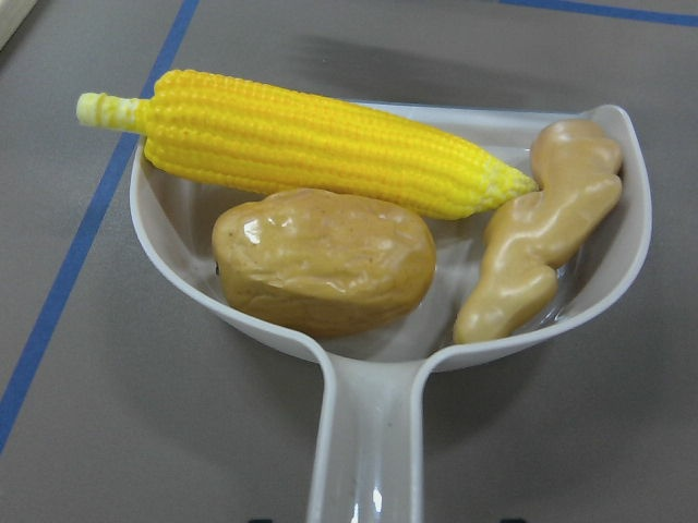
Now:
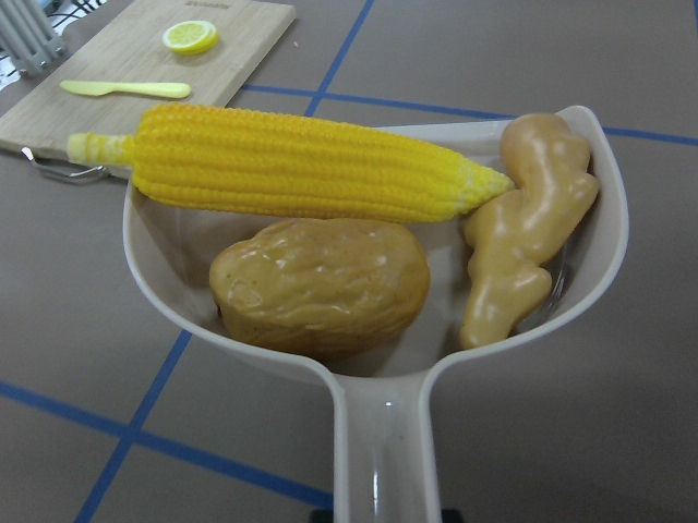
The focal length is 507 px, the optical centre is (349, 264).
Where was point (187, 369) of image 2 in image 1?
[43, 422]
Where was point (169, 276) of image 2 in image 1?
moved
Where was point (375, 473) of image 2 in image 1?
moved
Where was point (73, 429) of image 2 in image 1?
out of view
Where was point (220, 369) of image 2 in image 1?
[104, 418]
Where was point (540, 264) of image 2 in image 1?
moved
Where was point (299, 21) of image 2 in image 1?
out of view
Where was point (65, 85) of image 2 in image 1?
out of view
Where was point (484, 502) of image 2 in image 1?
out of view
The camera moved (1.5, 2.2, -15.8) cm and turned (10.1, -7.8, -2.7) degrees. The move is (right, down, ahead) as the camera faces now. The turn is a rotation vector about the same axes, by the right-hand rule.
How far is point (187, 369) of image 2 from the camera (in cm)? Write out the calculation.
In image 1: (43, 422)
Lens distortion: small
With the camera's turn undone = (43, 422) rotated by (-10.1, 7.8, 2.7) degrees = (105, 498)
Shift in y = 498 - 369 = 129 px
Pixels from centre = 498 - 264 = 234 px
Depth = (focal length * move down - pixels from centre * move ahead) / shift = (507 * 2.2 - 234 * (-15.8)) / 129 = (1115.4 - (-3697.2)) / 129 = 4812.6 / 129 = 37.3 cm
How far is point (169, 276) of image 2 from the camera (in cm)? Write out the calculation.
In image 1: it moved, so can't triangulate
Depth ≈ 22.3 cm
